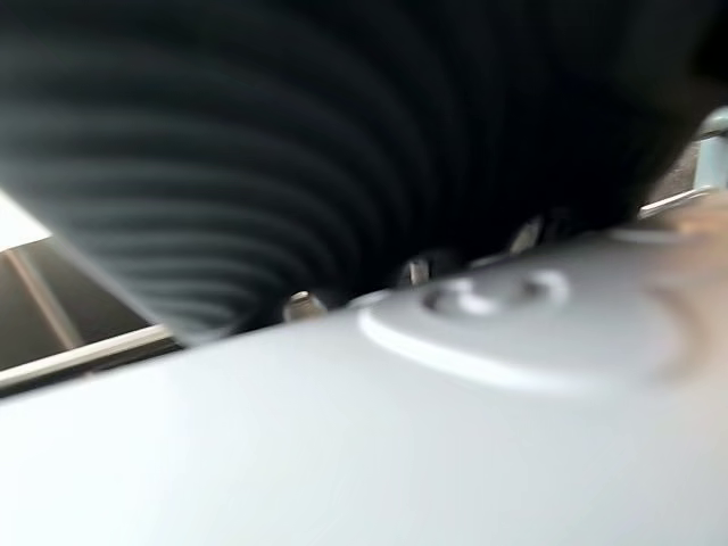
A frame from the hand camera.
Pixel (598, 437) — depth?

Pixel (598, 437) sits about 31 millimeters away.

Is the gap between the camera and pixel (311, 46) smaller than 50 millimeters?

Yes

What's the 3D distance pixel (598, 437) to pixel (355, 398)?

Estimated: 22 millimeters.

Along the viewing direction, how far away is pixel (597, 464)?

It's 29 millimeters away.

